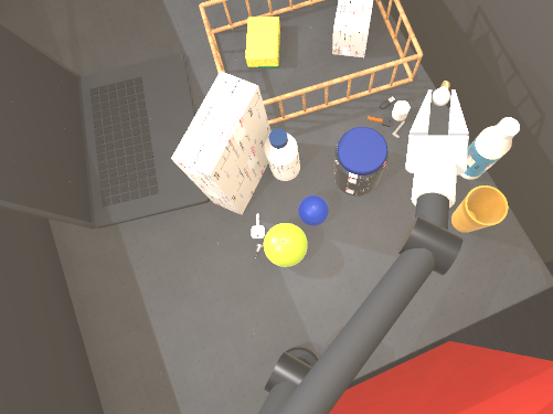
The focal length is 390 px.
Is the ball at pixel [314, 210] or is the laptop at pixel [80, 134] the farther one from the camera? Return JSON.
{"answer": "laptop"}
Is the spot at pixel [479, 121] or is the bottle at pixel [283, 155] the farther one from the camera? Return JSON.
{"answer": "spot at pixel [479, 121]"}
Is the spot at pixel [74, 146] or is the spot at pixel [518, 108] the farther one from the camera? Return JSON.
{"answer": "spot at pixel [518, 108]"}
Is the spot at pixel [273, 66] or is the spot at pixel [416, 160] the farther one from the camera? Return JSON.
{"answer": "spot at pixel [273, 66]"}
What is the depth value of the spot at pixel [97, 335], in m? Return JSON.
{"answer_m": 0.717}
